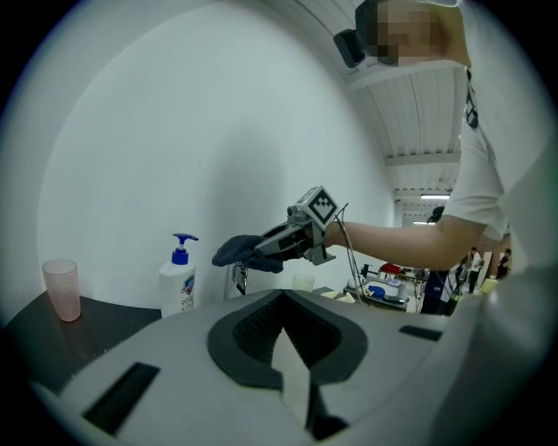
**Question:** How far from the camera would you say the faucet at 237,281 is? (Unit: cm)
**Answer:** 28.2

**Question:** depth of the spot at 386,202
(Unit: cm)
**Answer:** 192.1

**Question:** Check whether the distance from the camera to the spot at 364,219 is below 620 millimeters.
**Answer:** No.

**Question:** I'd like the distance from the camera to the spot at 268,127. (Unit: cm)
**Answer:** 40.7

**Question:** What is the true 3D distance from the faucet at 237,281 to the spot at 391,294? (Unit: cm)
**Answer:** 121.3

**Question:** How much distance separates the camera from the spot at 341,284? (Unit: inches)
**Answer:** 33.7

